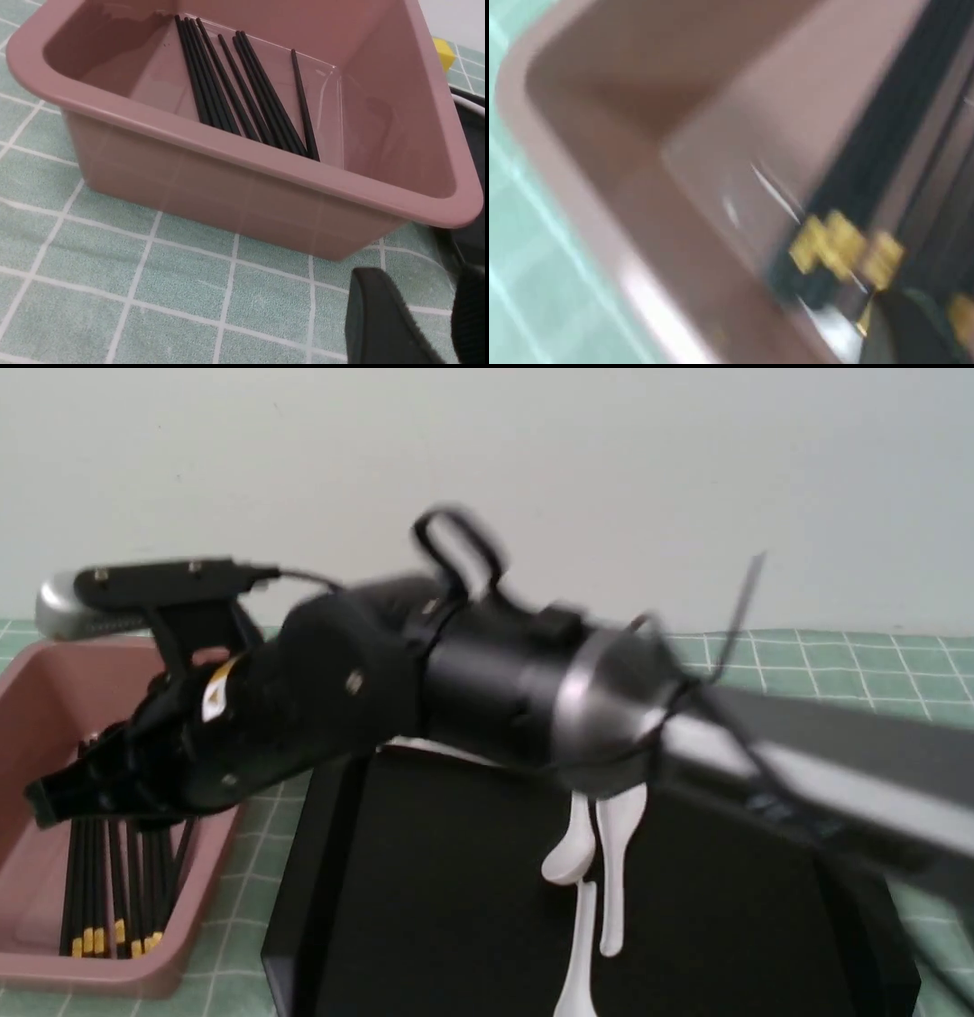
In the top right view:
Q: Is the camera more than 0.6 m away from point [575, 66]?
A: No
Q: Nearer to camera: point [656, 301], or the chopsticks at [934, 68]?
A: point [656, 301]
Q: Point [833, 291] — depth (metres)?
A: 0.311
Q: Find the distance between point [576, 303] and the camera. Measure in metres.
A: 0.344
Q: Compare the depth of point [551, 52] and point [955, 15]; which is closer to the camera?
A: point [551, 52]
Q: Can you measure point [575, 66] to the chopsticks at [934, 68] (metres)?
A: 0.149
